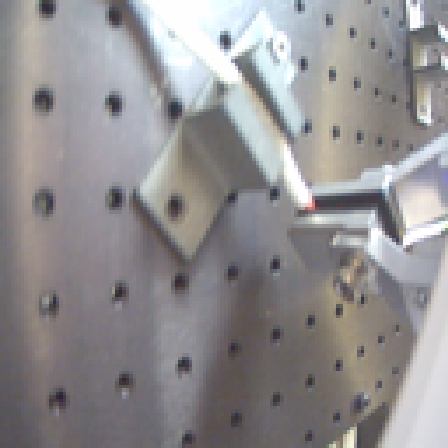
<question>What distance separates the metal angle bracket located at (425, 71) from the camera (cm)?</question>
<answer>25.4 cm</answer>
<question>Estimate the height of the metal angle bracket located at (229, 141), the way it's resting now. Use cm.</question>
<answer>2.9 cm</answer>
